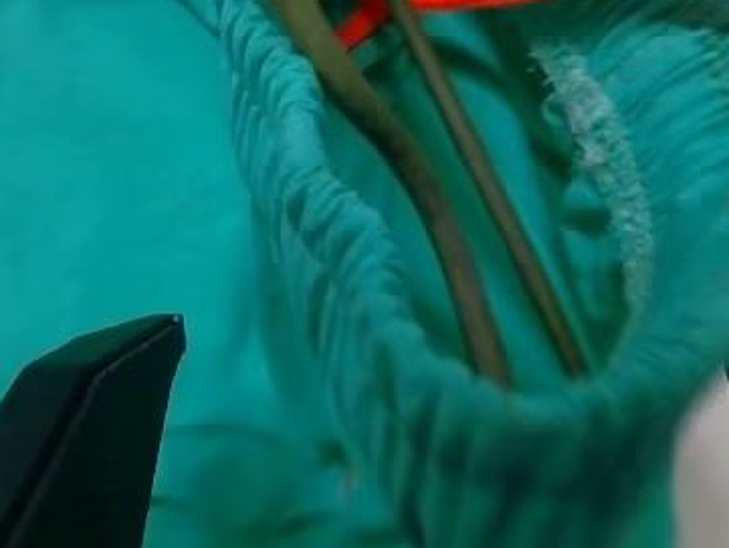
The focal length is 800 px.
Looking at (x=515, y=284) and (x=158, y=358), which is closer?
(x=158, y=358)

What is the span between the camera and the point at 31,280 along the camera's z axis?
12.7cm

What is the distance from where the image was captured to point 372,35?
0.444 feet

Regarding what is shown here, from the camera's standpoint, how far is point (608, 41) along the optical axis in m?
0.10

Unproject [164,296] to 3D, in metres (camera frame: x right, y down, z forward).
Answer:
(-0.032, 0.004, 0.129)

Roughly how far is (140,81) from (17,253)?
0.123 feet

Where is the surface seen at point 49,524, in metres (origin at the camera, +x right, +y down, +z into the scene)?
(-0.026, 0.021, 0.065)

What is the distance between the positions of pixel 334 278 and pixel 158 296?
5.7 centimetres

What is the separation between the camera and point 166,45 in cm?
14.5

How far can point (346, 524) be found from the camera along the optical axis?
0.384ft

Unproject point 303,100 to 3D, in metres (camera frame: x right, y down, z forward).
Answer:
(-0.007, -0.020, 0.089)

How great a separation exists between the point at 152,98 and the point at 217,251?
32mm

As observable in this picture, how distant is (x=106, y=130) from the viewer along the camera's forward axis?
0.452 feet

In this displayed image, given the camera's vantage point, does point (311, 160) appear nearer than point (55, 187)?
Yes

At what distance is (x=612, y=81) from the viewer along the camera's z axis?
0.341 ft

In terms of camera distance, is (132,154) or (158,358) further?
(132,154)

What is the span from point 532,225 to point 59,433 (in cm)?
8.6

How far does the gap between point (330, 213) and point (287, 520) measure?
2.22 inches

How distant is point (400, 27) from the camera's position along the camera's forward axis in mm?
127

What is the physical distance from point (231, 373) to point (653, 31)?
78 millimetres

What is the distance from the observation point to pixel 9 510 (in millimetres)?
62
